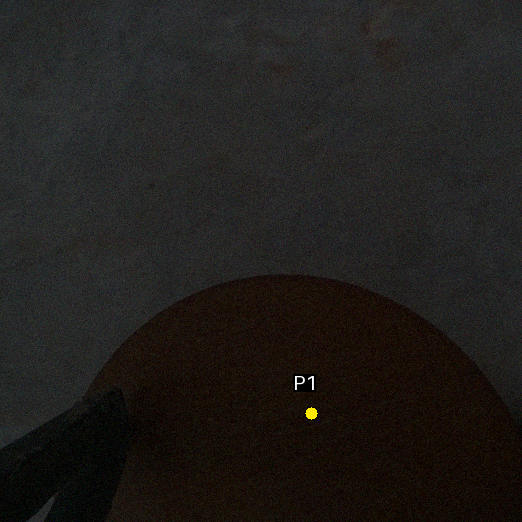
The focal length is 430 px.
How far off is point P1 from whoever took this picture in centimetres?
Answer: 8.9 centimeters
